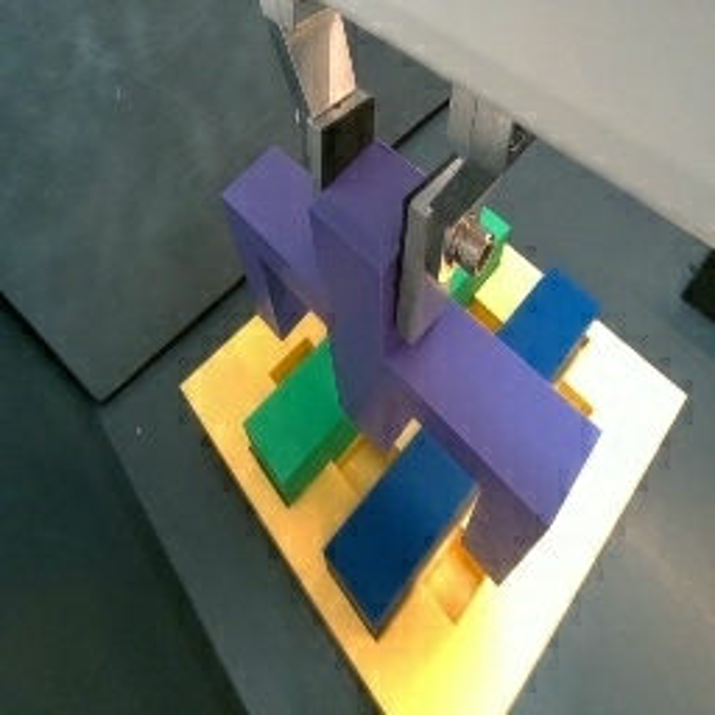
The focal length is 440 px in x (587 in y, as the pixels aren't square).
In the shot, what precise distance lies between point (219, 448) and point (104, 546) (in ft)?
0.245

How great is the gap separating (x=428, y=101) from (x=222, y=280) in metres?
0.266

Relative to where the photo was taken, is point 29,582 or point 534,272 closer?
point 29,582

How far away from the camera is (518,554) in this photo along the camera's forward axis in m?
0.162

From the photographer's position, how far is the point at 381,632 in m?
0.213

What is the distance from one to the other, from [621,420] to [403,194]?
20.4 cm

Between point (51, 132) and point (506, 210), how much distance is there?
381mm

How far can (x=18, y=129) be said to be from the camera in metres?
0.303

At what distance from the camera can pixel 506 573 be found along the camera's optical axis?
0.182 m

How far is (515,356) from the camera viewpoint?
157 mm

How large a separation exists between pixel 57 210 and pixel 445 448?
31.3 centimetres

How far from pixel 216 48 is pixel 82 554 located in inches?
11.93

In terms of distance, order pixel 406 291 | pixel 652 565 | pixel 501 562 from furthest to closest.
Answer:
1. pixel 652 565
2. pixel 501 562
3. pixel 406 291

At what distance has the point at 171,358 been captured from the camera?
36.3cm

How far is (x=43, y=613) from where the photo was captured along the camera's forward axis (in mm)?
183

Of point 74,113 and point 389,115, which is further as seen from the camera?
point 389,115

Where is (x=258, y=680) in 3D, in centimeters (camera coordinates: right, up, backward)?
(-5.5, -14.5, -26.2)

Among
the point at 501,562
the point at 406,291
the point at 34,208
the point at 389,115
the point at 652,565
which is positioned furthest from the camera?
the point at 389,115

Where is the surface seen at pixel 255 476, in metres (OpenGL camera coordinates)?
(-0.056, -0.052, -0.261)

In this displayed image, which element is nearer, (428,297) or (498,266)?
(428,297)

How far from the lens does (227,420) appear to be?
0.276m

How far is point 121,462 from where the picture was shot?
1.068ft

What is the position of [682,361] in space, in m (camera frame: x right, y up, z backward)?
(0.263, -0.001, -0.342)
